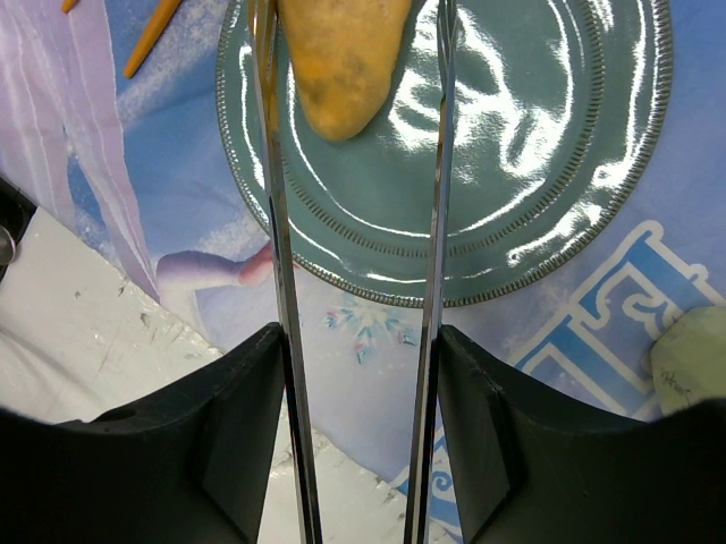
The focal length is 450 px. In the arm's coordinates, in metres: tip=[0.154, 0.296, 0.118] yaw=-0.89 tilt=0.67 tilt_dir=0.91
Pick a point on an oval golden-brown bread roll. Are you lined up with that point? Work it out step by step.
Oval golden-brown bread roll: at (344, 42)
Going straight down, the gripper lands at: (396, 270)
Error right in the image ≈ -0.019 m
Error up in the image ≈ 0.111 m
Image right, in the arm's axes = (cos(yaw), sin(yaw)) = (cos(-0.89), sin(-0.89)) = (0.629, -0.777)
Image up, in the arm's axes = (-sin(yaw), cos(yaw)) = (0.777, 0.629)
Move = error right × image right + error up × image up = -0.019 × (0.629, -0.777) + 0.111 × (0.777, 0.629) = (0.074, 0.085) m
Target = tip + move = (0.154, 0.296) + (0.074, 0.085) = (0.228, 0.381) m
Length of the move = √(0.074² + 0.085²) = 0.113 m
Lined up (within 0.02 m)? 0.113 ≥ 0.02, so no
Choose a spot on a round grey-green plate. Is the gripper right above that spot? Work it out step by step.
Round grey-green plate: at (563, 79)
Going straight down, the gripper lands at: (396, 270)
Error right in the image ≈ 0.082 m
Error up in the image ≈ 0.096 m
Image right, in the arm's axes = (cos(yaw), sin(yaw)) = (cos(-0.89), sin(-0.89)) = (0.629, -0.777)
Image up, in the arm's axes = (-sin(yaw), cos(yaw)) = (0.777, 0.629)
Move = error right × image right + error up × image up = 0.082 × (0.629, -0.777) + 0.096 × (0.777, 0.629) = (0.126, -0.003) m
Target = tip + move = (0.154, 0.296) + (0.126, -0.003) = (0.280, 0.293) m
Length of the move = √(0.126² + (-0.003)²) = 0.126 m
Lined up (within 0.02 m)? 0.126 ≥ 0.02, so no
